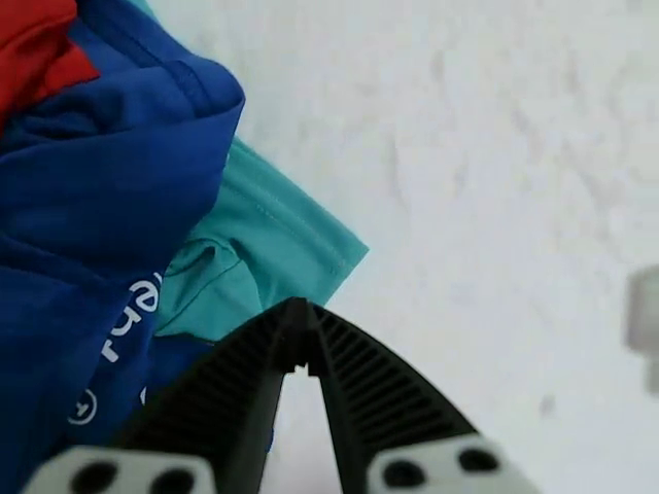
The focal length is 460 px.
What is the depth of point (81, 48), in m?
0.177
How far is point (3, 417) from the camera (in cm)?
13.9
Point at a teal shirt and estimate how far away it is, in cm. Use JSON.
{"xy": [268, 257], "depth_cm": 18.9}
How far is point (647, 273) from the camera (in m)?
0.179
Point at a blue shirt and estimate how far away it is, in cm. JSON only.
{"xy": [82, 206], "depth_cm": 14.0}
